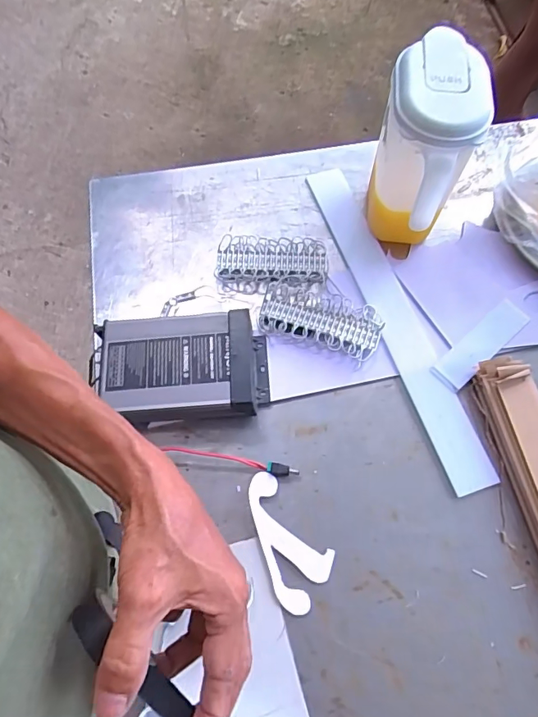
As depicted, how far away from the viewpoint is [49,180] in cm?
164.8

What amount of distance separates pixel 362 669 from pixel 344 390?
0.272m

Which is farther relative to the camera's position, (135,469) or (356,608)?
(356,608)

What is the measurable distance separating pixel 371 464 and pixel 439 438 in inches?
3.22

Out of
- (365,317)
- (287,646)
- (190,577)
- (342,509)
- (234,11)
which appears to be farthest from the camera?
(234,11)

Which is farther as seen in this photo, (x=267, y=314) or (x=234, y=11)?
(x=234, y=11)

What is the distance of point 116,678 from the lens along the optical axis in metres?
0.248

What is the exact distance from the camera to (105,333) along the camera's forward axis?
0.517 meters

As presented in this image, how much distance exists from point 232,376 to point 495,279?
1.168ft

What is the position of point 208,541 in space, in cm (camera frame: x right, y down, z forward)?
(-3.7, 11.1, 28.6)

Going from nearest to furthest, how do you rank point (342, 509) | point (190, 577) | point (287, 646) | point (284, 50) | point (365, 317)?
1. point (190, 577)
2. point (287, 646)
3. point (342, 509)
4. point (365, 317)
5. point (284, 50)

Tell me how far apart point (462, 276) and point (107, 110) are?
1591 mm

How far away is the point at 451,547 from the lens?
1.561 feet

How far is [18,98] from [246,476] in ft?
6.276

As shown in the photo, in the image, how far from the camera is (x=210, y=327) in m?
0.516

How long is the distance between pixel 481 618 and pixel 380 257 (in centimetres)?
41.4

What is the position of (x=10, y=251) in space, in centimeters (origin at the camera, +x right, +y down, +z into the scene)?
(-82.5, -34.1, 150.1)

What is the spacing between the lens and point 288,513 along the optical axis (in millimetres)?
489

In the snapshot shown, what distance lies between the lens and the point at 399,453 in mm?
513

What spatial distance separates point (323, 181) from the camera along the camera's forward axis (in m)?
0.658

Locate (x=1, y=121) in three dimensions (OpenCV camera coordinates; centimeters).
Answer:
(-98.6, -87.4, 173.4)

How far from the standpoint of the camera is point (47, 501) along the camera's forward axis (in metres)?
0.310

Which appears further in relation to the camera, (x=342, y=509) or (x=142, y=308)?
(x=142, y=308)
